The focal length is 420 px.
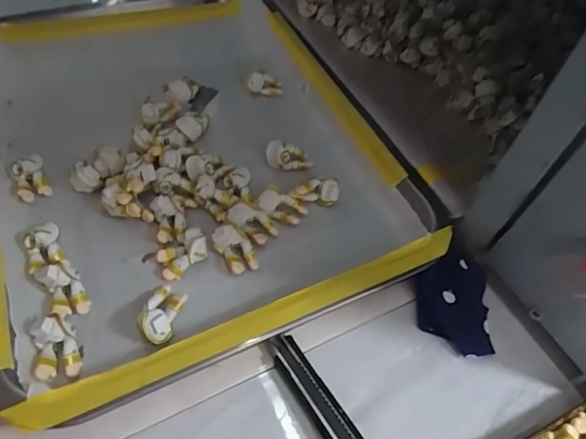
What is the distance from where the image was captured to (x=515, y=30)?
1.177ft

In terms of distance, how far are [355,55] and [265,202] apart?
18.2 cm

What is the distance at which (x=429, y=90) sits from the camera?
34.3cm

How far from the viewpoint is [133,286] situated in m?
0.239

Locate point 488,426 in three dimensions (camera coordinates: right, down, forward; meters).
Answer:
(0.097, 0.103, 0.209)

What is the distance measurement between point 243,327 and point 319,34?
0.924 ft

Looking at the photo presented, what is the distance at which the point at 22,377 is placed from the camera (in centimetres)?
19.4

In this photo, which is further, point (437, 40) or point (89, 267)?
point (437, 40)

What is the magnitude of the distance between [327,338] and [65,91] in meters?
0.304

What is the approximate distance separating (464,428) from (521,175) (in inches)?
5.09

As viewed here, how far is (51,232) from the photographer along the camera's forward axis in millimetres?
236

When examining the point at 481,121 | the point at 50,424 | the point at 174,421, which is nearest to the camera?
the point at 50,424

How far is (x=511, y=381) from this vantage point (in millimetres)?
224

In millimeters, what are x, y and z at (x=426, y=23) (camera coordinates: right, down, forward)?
(115, -168, 361)

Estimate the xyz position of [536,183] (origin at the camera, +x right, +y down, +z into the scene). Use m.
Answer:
(0.119, -0.018, 0.206)

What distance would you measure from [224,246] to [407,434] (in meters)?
0.137

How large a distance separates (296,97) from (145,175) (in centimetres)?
15.7

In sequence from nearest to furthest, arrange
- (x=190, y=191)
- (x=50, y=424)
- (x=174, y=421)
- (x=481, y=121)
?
(x=50, y=424), (x=174, y=421), (x=190, y=191), (x=481, y=121)

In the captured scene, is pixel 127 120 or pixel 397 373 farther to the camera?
pixel 127 120

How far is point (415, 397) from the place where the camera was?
217 mm

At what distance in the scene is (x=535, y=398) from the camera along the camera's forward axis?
220mm

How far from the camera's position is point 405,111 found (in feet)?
1.073

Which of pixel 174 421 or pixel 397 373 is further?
pixel 397 373
